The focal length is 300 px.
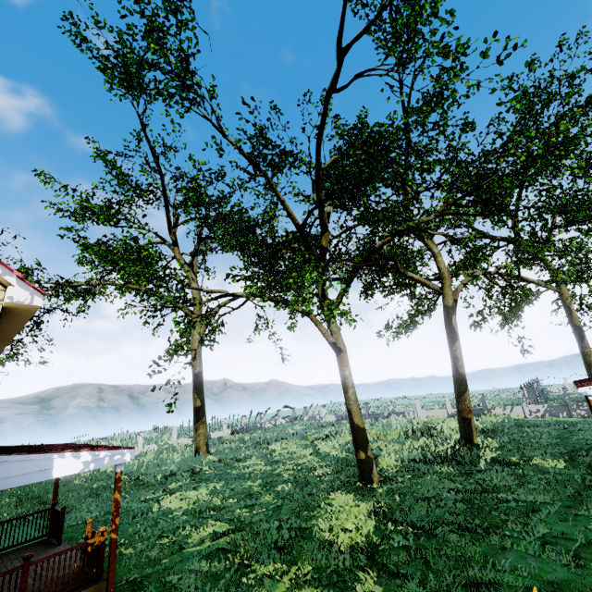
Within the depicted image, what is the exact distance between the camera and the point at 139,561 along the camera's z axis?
27.2 feet

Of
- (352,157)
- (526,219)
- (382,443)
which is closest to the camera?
(352,157)

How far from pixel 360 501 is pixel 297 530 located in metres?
2.97

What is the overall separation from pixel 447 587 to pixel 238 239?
17232mm

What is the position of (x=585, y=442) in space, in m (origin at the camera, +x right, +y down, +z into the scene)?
(15.64, 7.91, 15.96)

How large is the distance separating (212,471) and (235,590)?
13191mm

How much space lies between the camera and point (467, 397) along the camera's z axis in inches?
704

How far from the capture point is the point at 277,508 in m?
11.4

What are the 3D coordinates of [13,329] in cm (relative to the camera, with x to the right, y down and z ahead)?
(-630, 75, 660)

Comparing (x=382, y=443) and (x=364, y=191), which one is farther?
(x=382, y=443)

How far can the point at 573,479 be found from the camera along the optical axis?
11055 millimetres

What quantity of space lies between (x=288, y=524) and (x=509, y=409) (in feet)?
89.2

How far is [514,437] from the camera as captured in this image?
1834cm

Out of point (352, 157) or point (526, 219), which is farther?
point (526, 219)

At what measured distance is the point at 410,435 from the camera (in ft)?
69.8

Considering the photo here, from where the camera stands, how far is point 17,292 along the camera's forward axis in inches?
206

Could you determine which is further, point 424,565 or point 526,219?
point 526,219

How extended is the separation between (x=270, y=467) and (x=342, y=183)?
16.7 metres

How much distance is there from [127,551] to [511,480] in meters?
13.8

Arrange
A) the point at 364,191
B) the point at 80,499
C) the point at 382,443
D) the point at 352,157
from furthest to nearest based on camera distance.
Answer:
the point at 382,443 > the point at 80,499 > the point at 364,191 > the point at 352,157

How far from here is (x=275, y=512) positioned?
1102 cm

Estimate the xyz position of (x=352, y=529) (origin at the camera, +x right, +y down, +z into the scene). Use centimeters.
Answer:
(170, 696, 882)

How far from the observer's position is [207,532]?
391 inches
